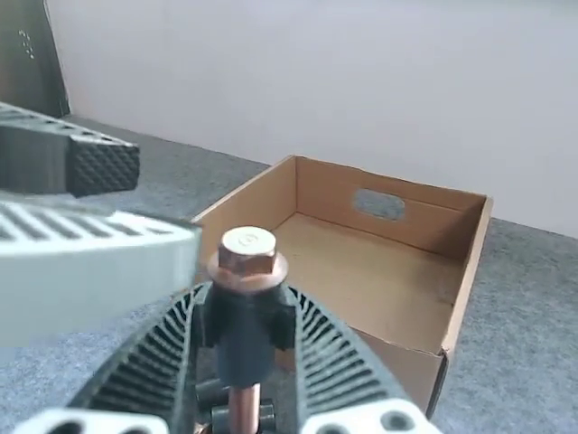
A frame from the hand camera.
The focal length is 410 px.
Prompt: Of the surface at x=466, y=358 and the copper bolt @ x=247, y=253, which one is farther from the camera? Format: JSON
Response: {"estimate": "surface at x=466, y=358"}

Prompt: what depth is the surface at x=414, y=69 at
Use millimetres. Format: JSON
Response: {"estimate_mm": 440}

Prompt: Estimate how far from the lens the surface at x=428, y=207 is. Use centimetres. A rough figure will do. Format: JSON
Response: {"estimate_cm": 37}

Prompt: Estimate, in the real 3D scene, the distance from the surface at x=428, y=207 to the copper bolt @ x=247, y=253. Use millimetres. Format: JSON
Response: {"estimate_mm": 297}

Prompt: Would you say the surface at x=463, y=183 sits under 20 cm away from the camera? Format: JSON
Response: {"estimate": false}

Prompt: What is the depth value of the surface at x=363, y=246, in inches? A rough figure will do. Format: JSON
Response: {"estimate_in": 15}

